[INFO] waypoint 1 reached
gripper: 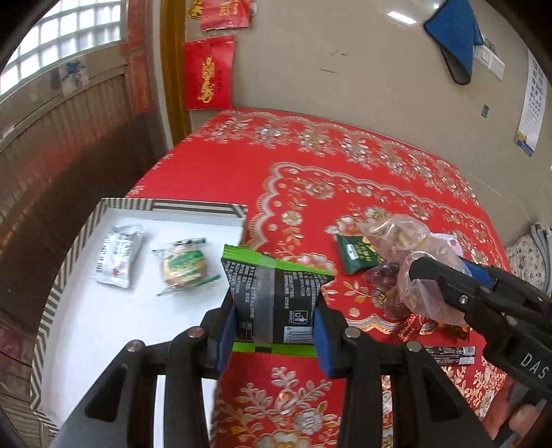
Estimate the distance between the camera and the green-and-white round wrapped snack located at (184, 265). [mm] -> 195
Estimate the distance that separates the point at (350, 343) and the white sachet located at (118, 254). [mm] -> 247
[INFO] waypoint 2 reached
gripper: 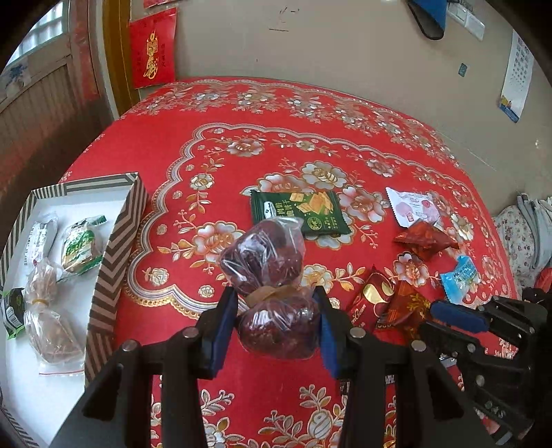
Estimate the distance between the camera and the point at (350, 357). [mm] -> 67
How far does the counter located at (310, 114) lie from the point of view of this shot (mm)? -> 345
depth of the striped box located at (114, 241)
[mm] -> 132
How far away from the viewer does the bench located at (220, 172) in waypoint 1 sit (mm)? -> 336
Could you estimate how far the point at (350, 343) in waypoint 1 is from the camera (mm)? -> 71
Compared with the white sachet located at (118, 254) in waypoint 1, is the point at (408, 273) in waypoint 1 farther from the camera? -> no
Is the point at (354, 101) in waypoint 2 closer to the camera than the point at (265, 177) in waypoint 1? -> no
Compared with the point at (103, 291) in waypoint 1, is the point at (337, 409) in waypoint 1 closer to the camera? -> yes
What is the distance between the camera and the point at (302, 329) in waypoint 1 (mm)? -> 97
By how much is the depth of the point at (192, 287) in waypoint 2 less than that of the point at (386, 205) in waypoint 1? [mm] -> 166
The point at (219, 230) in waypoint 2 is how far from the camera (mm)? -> 186
